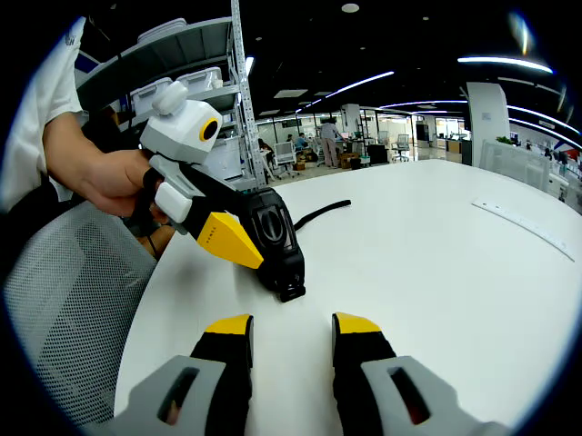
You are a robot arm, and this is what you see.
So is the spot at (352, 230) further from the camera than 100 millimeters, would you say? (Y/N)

Y

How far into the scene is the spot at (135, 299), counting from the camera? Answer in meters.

approximately 0.185 meters

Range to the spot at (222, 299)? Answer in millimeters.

approximately 172 millimeters

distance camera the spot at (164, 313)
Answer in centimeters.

approximately 15.3 centimeters

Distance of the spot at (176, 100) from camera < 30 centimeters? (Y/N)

Y

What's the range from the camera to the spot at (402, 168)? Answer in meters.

approximately 0.593 meters

